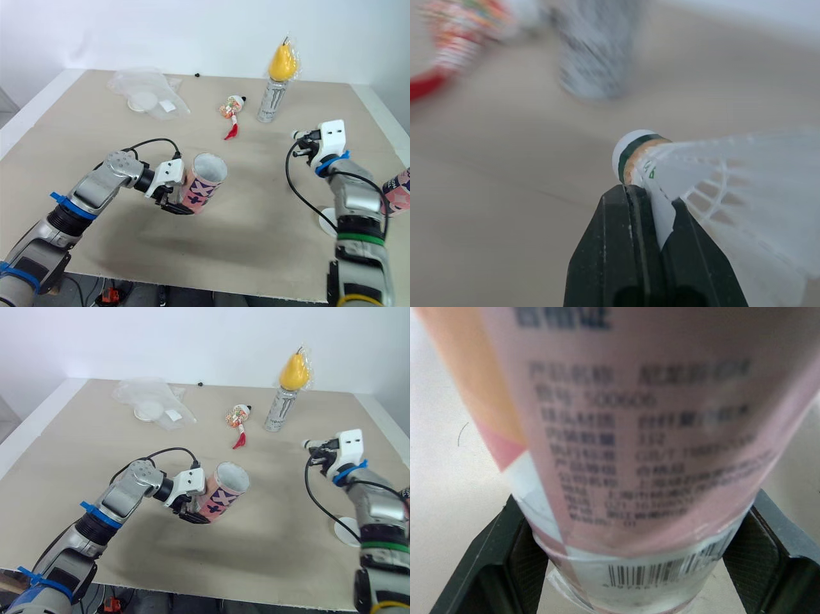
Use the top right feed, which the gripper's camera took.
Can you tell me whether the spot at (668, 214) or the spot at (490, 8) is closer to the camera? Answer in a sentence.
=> Of the spot at (668, 214) and the spot at (490, 8), the lower depth value goes to the spot at (668, 214).
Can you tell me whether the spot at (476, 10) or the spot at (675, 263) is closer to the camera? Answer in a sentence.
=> Of the spot at (476, 10) and the spot at (675, 263), the lower depth value goes to the spot at (675, 263).
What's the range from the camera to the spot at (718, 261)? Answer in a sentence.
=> The range from the camera to the spot at (718, 261) is 63 mm.
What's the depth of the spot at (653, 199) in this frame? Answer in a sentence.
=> Looking through the camera, the spot at (653, 199) is about 76 mm away.
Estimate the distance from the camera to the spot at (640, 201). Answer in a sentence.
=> Seen from the camera, the spot at (640, 201) lies at a depth of 74 mm.
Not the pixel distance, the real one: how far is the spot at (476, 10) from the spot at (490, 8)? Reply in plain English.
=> Straight-line distance, the spot at (476, 10) to the spot at (490, 8): 11 mm.
